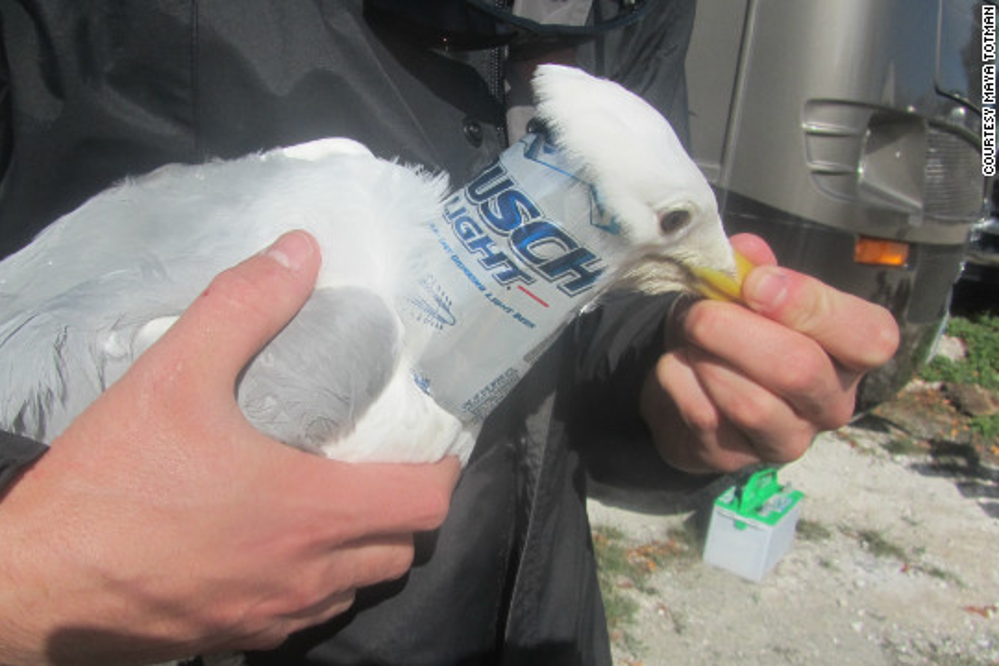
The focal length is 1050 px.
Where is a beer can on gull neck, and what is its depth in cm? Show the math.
Pixel: (505, 274)
Endpoints: (439, 404), (561, 156)
Size in the image = sqrt((561 - 439)**2 + (404 - 156)**2) = 276 px
Real size ~ 10.7 cm
Depth = focal length * real size / size in the image = 1050 * 10.7 / 276 = 40.7 cm
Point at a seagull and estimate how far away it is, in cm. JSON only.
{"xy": [372, 295], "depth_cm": 42.6}
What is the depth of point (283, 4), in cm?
45.9
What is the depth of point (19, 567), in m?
0.356
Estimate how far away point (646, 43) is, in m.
0.546
